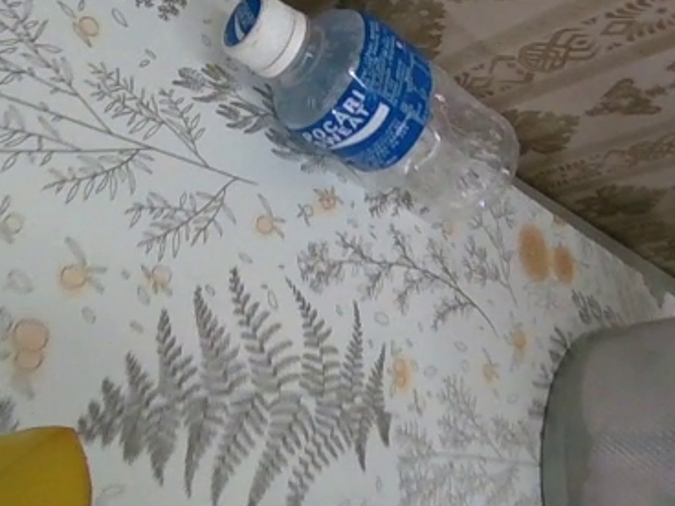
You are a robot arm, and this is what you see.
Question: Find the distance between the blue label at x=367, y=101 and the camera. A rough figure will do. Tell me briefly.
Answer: Depth: 30 cm.

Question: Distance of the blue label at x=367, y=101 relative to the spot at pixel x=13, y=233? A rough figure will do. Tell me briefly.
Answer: About 14 cm.

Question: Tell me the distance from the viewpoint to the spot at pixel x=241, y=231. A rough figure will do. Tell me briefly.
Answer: Roughly 31 cm from the viewpoint.

